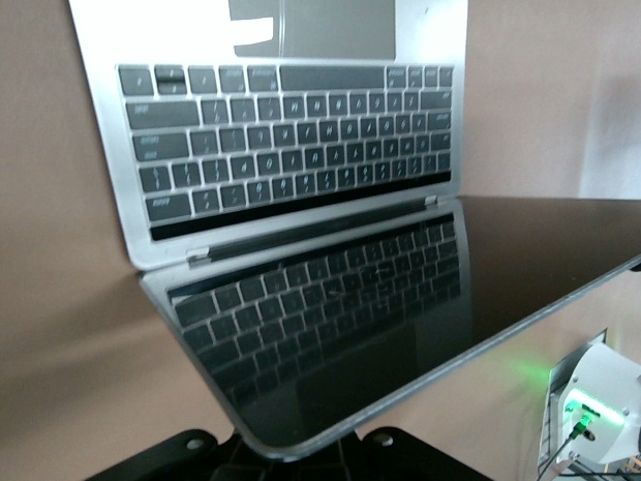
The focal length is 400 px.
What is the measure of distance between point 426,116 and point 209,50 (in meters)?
0.194

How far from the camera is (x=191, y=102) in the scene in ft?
0.813

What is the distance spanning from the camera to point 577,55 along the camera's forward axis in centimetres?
46.5

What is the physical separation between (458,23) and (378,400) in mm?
358

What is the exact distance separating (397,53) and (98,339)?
302mm

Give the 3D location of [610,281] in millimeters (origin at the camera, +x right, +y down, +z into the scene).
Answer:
(504, 72, 680)

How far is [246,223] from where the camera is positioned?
0.284 metres

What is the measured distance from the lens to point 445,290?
0.156 m

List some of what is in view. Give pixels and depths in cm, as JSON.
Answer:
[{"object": "screen", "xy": [407, 324], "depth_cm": 13.3}]

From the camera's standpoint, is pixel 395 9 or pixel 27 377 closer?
pixel 27 377

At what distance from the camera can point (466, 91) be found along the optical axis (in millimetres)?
379

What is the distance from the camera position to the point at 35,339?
0.235 meters

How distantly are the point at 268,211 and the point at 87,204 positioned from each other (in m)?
0.113

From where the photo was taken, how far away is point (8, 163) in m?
0.211

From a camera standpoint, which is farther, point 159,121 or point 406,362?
point 159,121

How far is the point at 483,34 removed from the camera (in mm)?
374

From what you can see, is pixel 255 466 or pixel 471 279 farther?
pixel 471 279

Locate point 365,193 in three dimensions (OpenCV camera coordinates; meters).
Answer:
(0.038, -0.039, 0.334)
